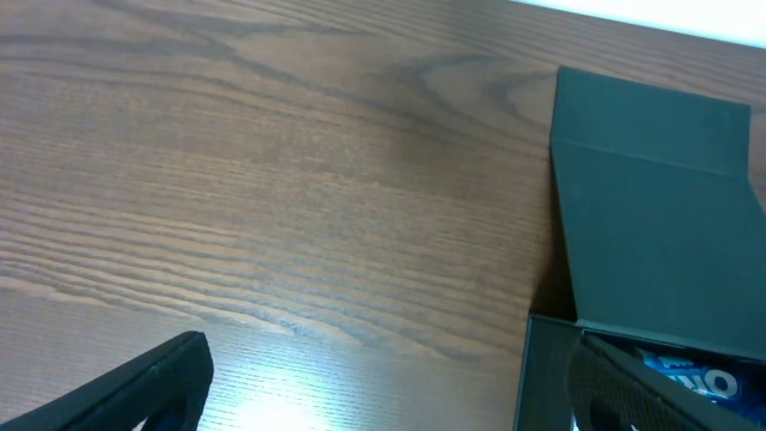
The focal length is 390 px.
does the blue Oreo pack at (722, 384) fall within 18 cm of gripper tips
Format: JSON
Answer: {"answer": false}
